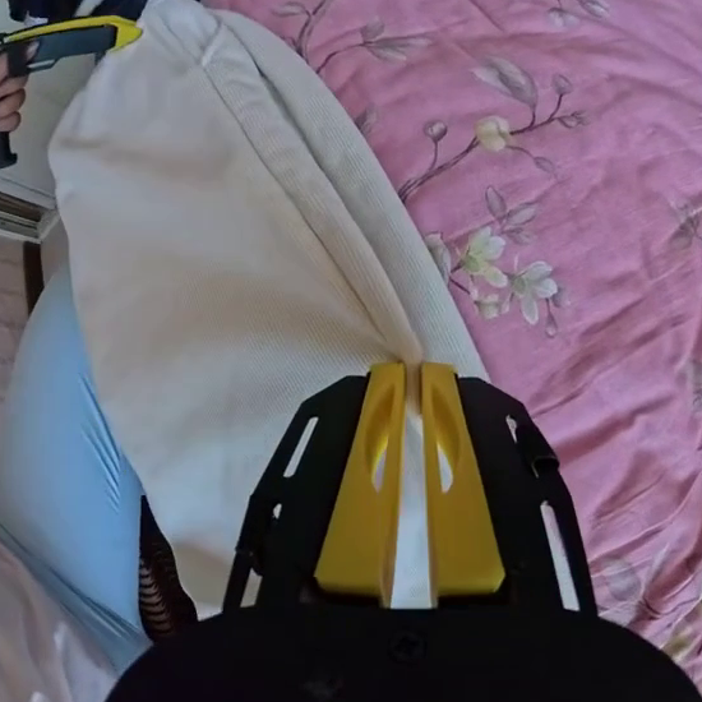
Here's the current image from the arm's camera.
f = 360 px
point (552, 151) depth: 22.2cm
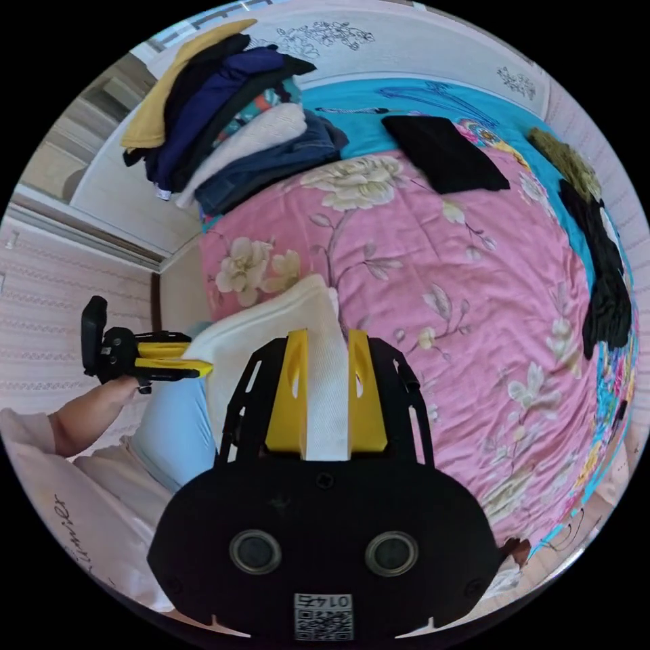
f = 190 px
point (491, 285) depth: 24.5cm
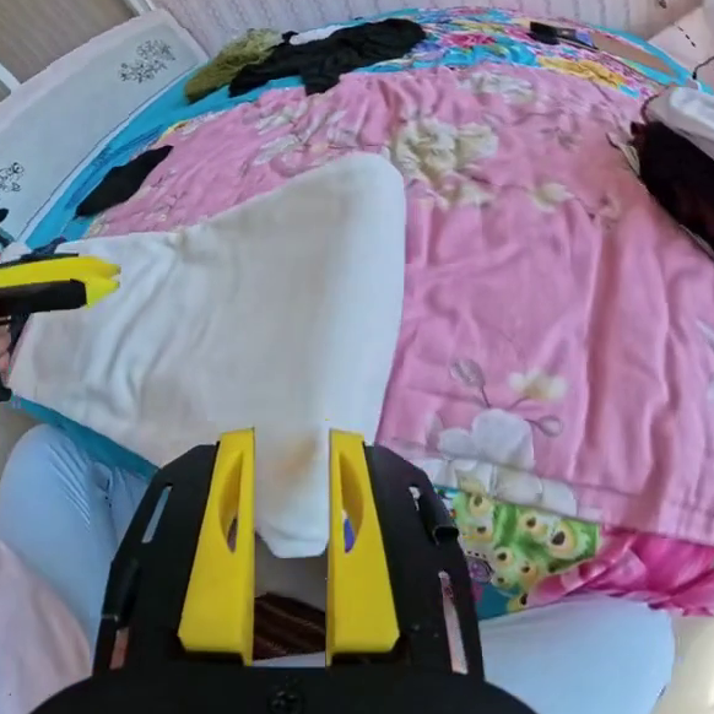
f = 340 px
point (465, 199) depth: 41.1cm
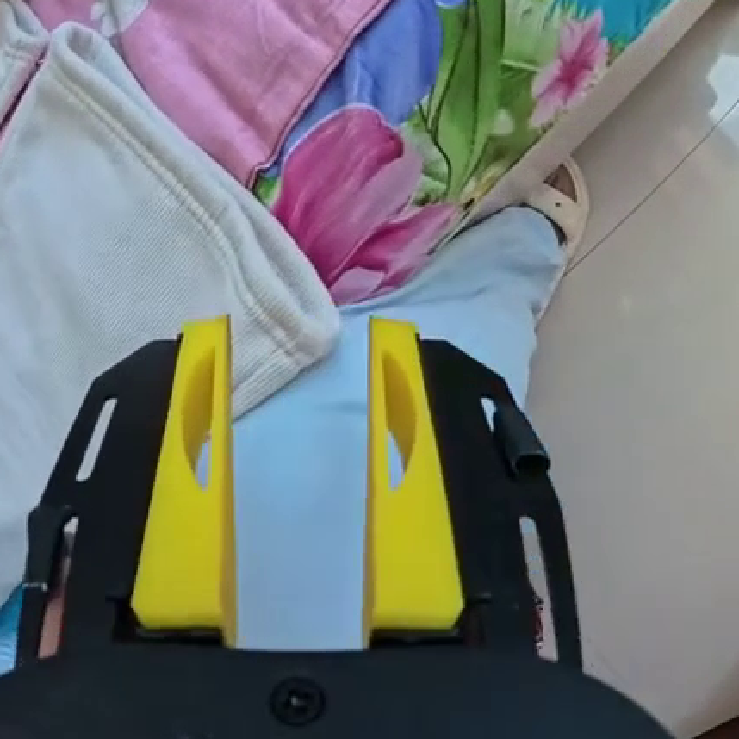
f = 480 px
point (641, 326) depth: 73.7cm
